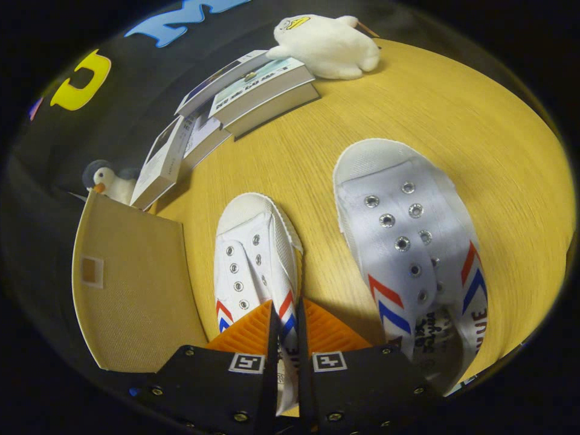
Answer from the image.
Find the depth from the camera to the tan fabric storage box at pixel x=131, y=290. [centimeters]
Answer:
16.5 cm
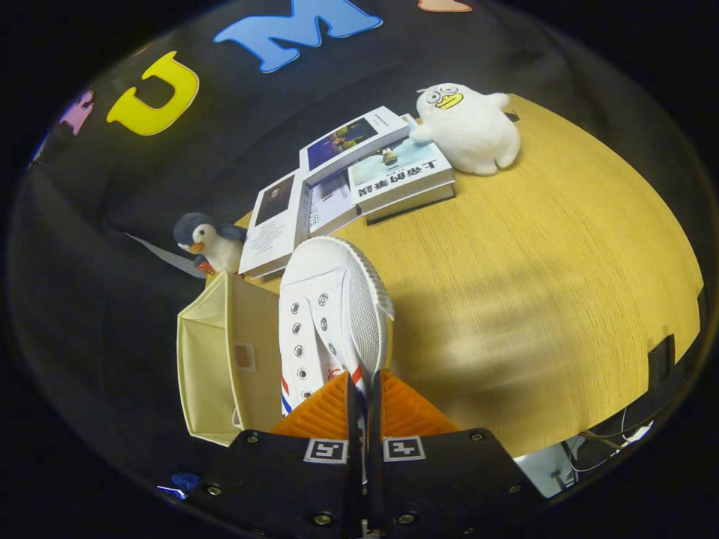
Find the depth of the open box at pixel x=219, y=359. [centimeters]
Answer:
38.7 cm
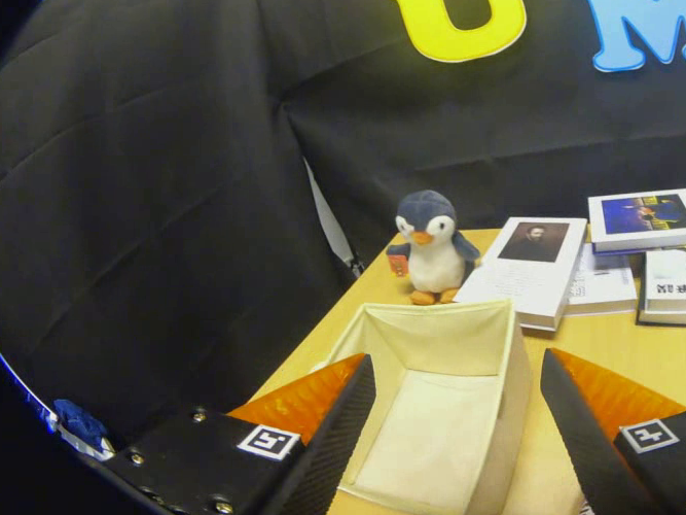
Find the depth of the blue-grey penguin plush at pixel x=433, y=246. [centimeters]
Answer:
55.1 cm
